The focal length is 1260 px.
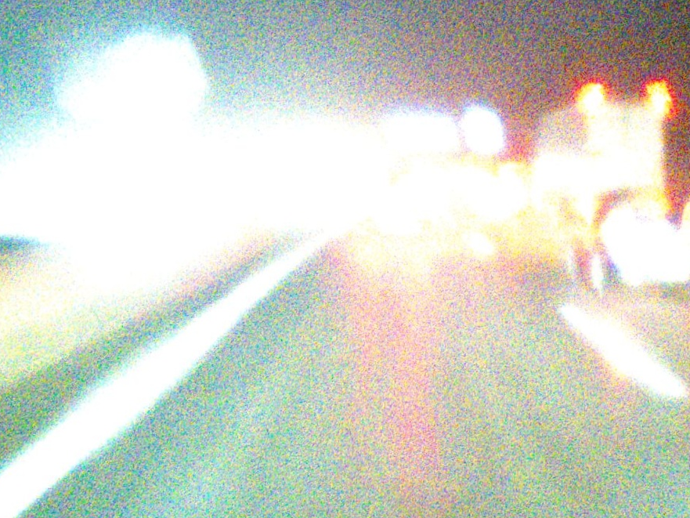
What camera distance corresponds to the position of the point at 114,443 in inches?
303

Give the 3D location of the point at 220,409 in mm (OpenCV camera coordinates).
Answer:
(-826, 952, 8599)

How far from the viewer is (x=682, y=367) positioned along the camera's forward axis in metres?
10.1

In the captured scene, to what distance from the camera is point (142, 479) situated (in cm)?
662

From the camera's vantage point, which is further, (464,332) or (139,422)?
(464,332)

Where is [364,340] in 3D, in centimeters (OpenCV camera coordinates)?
(19, 75, 1231)

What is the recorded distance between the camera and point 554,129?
133 feet

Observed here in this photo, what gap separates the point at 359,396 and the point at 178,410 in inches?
49.3

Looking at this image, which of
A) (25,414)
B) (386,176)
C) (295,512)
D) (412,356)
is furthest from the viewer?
(386,176)

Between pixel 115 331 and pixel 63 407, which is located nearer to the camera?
pixel 63 407

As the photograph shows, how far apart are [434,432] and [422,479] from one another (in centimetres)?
121

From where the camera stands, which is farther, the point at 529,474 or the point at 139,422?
the point at 139,422

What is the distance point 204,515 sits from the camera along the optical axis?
20.1 ft

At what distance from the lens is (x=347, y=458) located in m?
7.09

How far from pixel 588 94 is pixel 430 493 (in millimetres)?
35495

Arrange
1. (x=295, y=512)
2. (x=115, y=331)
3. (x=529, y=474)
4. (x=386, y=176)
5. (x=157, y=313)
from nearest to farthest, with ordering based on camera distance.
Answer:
1. (x=295, y=512)
2. (x=529, y=474)
3. (x=115, y=331)
4. (x=157, y=313)
5. (x=386, y=176)

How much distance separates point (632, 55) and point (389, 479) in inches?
1397

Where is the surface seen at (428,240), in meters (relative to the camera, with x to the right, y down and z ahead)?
(1.97, -0.42, 29.59)

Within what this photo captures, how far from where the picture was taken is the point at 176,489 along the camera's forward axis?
6.38 m

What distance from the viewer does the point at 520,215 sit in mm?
48731

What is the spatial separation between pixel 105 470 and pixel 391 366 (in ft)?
12.6

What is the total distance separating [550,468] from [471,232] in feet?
74.9

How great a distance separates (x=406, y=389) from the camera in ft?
30.9
